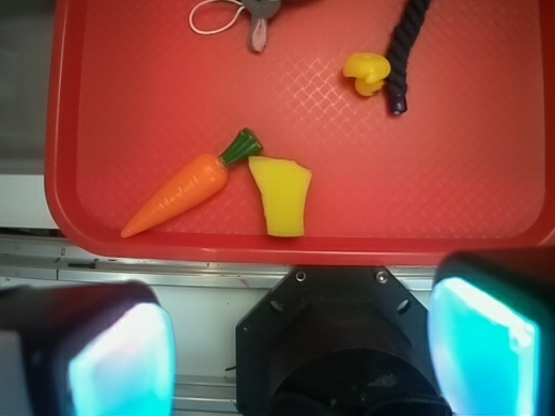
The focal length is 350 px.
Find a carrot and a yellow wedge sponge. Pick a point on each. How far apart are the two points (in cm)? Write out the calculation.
Carrot: at (181, 184), depth: about 26.0 cm
Yellow wedge sponge: at (278, 196), depth: about 25.6 cm
Difference in the image plane: about 7.3 cm
Depth difference = 26.0 - 25.6 = 0.4 cm
Total distance = sqrt(difference in the image plane^2 + depth difference^2) = sqrt(7.3^2 + 0.4^2) = 7.3 cm
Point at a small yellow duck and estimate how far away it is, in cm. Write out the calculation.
Location: (367, 72)
Edges: (354, 53), (381, 88)
Size in the image = sqrt((381 - 354)^2 + (88 - 53)^2) = 44 px
Physical size: about 3.5 cm
Depth = focal length * physical size / size in the image = 350 * 3.5 / 44 = 27.8 cm
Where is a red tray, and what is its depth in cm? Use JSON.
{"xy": [86, 32], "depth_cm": 29.0}
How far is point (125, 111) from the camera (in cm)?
28.7
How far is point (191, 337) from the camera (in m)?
0.276
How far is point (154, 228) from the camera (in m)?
0.277
